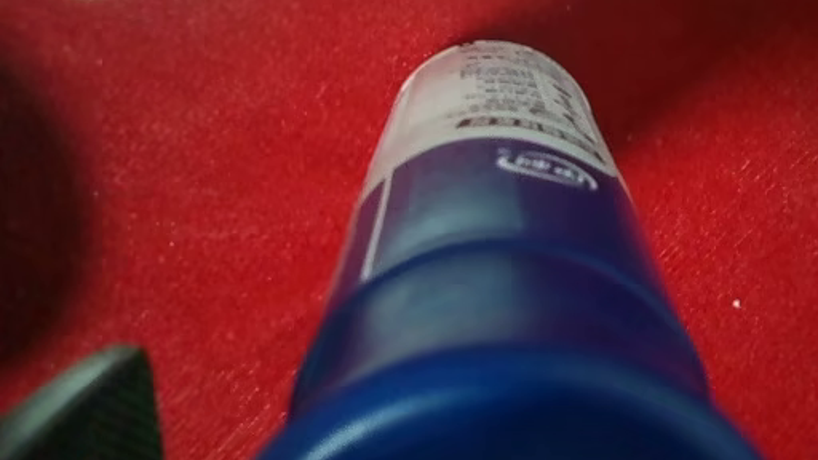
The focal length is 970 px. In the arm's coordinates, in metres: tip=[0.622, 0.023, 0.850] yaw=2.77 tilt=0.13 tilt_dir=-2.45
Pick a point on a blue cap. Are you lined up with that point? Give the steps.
Blue cap: at (512, 412)
Spot straight below the gripper: (501, 139)
Error right in the picture ~ -0.007 m
Error up in the picture ~ 0.026 m (measured parallel to the ground, though from here the point appears below the landing spot)
Picture right, in the arm's axes = (cos(yaw), sin(yaw)) = (cos(2.77), sin(2.77)) = (-0.932, 0.363)
Picture up, in the arm's axes = (-sin(yaw), cos(yaw)) = (-0.363, -0.932)
Move = error right * picture right + error up * picture up = -0.007 * (-0.932, 0.363) + 0.026 * (-0.363, -0.932) = (-0.003, -0.027) m
Goal = tip + move = (0.622, 0.023) + (-0.003, -0.027) = (0.619, -0.004) m
Distance to move = sqrt((-0.003)**2 + (-0.027)**2) = 0.027 m
Lined up (within 0.02 m)? 0.027 >= 0.02, so no
